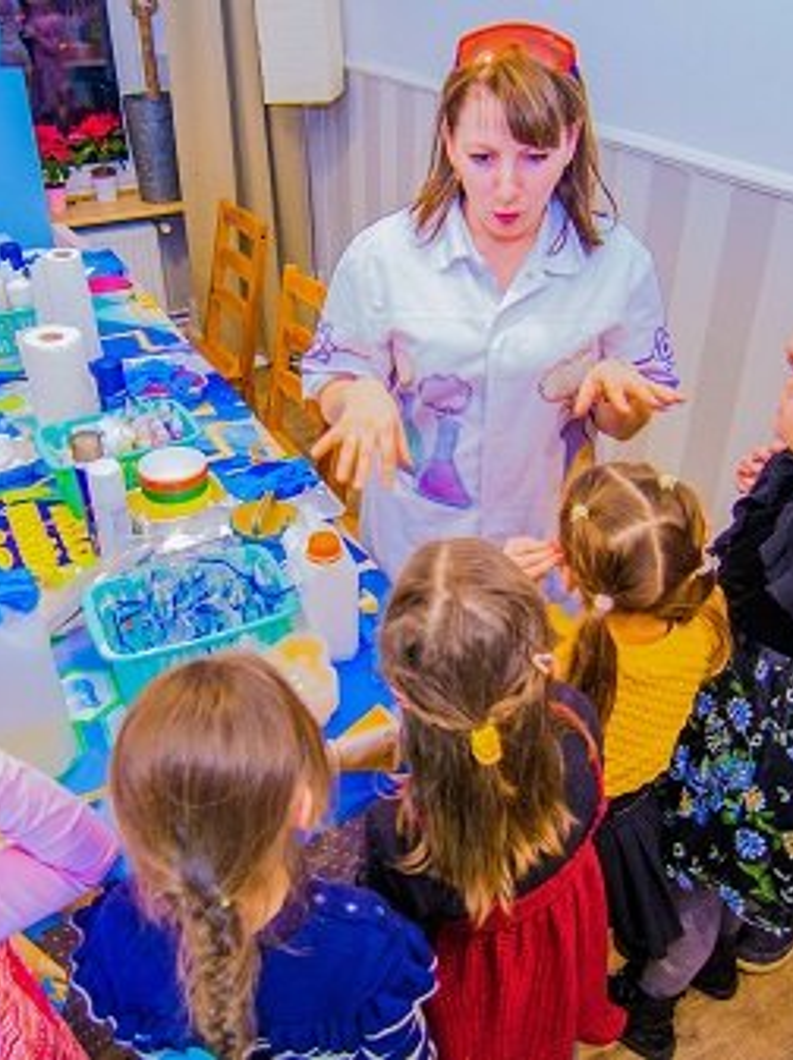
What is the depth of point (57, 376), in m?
1.796
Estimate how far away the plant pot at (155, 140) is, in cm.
343.0
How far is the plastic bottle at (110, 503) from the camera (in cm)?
142.6
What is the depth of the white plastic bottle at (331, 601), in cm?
123.3
